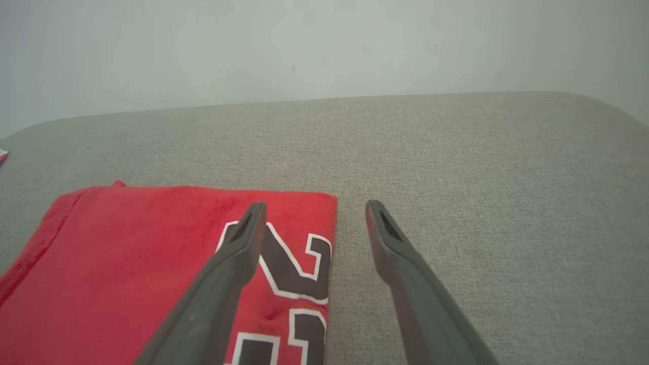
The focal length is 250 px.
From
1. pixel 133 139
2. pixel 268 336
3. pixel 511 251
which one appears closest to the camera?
pixel 268 336

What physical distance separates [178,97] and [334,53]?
365 mm

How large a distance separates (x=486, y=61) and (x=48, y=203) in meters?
0.67

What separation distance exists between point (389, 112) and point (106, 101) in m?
0.68

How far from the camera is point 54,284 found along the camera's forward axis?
147mm

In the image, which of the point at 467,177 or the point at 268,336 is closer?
the point at 268,336

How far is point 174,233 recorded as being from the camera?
0.536ft

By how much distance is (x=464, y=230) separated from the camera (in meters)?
0.18

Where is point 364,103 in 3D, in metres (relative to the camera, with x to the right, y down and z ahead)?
(0.055, -0.136, 0.344)

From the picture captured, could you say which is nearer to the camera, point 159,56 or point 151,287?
point 151,287

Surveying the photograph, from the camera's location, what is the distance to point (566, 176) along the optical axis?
21.0cm

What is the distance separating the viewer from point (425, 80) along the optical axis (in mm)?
486

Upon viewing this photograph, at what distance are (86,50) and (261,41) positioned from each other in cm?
39.1

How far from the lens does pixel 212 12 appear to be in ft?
1.45

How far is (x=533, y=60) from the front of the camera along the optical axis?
43.8 cm

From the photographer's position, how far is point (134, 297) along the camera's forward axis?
5.51 inches

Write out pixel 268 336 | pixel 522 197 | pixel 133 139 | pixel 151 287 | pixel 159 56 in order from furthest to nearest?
pixel 159 56 > pixel 133 139 > pixel 522 197 > pixel 151 287 > pixel 268 336

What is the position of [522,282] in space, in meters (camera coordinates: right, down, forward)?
(0.124, 0.051, 0.151)

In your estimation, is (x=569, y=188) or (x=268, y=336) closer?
(x=268, y=336)

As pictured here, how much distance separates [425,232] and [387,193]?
46 millimetres

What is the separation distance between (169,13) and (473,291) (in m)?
0.63

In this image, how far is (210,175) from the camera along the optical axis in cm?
24.7

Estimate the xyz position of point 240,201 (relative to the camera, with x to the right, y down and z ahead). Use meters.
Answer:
(-0.060, 0.000, 0.176)
